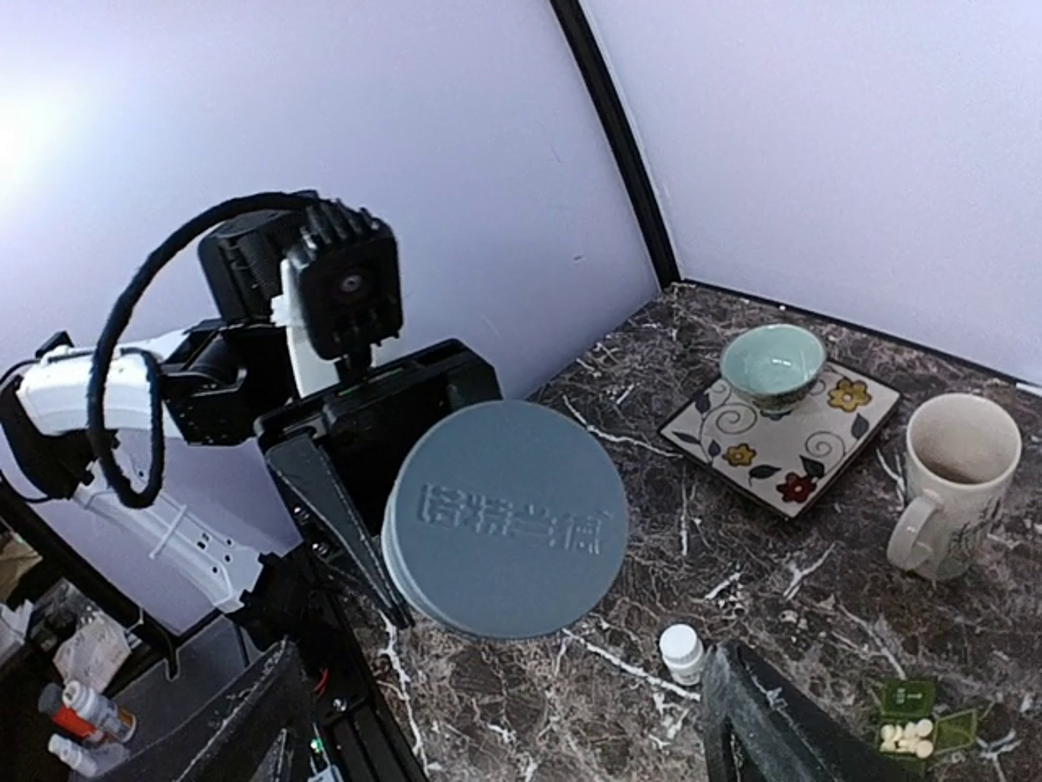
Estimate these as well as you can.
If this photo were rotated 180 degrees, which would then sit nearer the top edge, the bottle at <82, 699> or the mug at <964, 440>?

the bottle

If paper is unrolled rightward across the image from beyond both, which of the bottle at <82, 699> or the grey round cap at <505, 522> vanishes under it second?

the grey round cap

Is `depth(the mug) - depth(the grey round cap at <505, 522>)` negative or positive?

positive

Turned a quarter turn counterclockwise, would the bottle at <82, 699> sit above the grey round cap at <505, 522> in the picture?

no

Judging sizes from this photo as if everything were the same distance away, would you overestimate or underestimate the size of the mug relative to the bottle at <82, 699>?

overestimate

